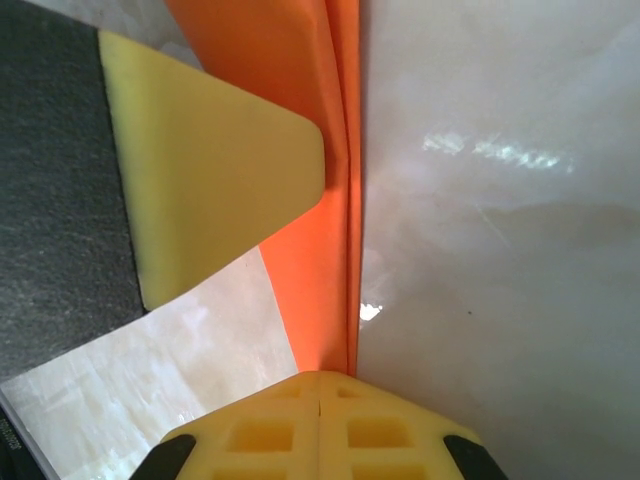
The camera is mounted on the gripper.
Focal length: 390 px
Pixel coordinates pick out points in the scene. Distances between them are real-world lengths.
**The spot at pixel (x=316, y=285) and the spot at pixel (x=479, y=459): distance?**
Estimated: 1.8 inches.

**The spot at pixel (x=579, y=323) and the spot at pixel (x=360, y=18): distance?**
Estimated: 2.6 inches.

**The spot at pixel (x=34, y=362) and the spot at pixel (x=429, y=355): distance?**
Estimated: 2.5 inches.

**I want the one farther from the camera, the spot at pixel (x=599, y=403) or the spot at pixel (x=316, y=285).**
The spot at pixel (x=316, y=285) is more distant.

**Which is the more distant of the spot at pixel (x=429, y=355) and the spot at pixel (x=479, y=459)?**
The more distant is the spot at pixel (x=429, y=355).

